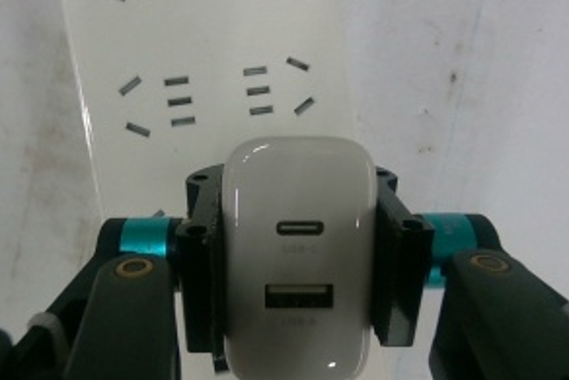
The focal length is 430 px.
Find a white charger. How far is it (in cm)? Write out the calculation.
Position in the image: (301, 180)
Edges: (227, 262), (371, 262)
Size in the image = 371 - 227 = 144 px
Real size ≈ 3.2 cm
Depth = focal length × real size / size in the image = 430 × 3.2 / 144 = 9.6 cm
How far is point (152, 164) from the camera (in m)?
0.134
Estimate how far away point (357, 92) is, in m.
0.171
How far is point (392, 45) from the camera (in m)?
0.172
